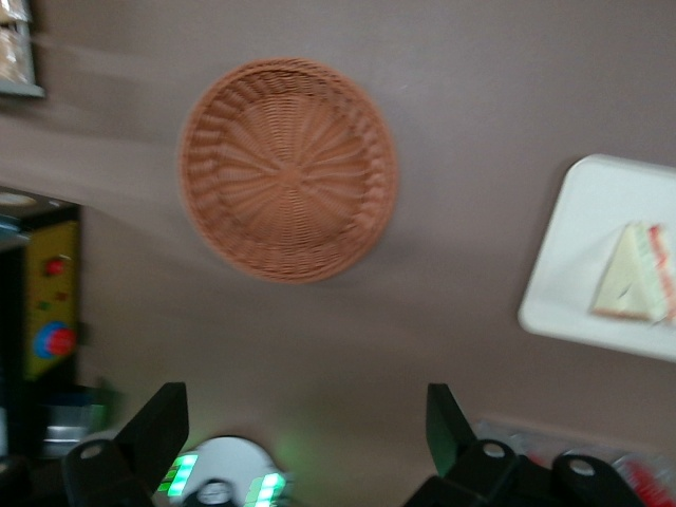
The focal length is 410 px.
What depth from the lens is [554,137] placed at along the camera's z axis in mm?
554

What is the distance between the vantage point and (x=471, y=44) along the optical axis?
52.9cm

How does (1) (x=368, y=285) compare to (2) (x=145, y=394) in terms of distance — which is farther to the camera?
(2) (x=145, y=394)

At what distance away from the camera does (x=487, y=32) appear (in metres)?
0.524

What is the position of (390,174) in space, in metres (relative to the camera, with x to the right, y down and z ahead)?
(0.064, -0.109, 0.530)

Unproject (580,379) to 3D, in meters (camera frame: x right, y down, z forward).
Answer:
(0.383, 0.193, 0.651)

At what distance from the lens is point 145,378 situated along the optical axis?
2.331 ft

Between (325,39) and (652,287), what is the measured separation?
1.923 ft

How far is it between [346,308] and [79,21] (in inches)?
21.67

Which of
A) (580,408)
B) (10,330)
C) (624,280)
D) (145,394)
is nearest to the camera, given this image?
(10,330)

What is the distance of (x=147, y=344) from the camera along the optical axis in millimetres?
691

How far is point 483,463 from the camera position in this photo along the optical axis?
0.099 meters

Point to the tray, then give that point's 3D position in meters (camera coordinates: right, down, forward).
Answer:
(592, 231), at (0.360, -0.039, 0.583)

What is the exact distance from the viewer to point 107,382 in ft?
2.358

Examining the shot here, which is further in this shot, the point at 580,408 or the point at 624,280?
the point at 580,408

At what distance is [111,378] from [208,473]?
0.787 feet

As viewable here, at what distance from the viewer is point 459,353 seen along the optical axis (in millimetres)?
654

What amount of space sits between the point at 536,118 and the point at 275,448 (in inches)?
26.64
